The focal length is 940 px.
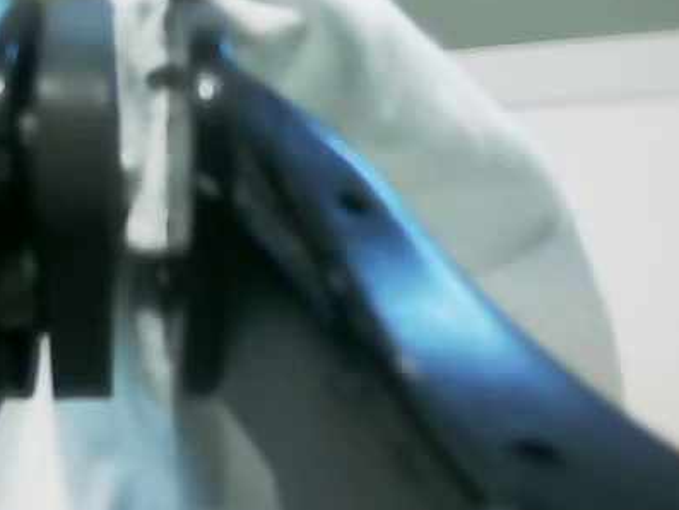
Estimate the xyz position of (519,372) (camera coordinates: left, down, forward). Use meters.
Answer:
(-0.012, 0.008, 0.072)

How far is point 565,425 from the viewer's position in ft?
0.222

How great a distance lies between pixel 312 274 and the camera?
8.2 cm

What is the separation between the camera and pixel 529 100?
1.894 feet

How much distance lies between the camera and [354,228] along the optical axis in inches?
3.31

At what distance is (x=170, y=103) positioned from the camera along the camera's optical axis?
104 mm

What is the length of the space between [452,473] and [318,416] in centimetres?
2.2

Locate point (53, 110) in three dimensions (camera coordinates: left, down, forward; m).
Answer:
(0.030, -0.015, 0.095)

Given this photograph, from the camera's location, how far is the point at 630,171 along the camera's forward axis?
53.1 centimetres

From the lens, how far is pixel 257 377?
96mm

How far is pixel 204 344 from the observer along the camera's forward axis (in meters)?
0.107

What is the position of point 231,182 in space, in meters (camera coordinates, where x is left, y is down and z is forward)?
(0.011, -0.008, 0.096)

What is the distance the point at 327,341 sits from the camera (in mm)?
80
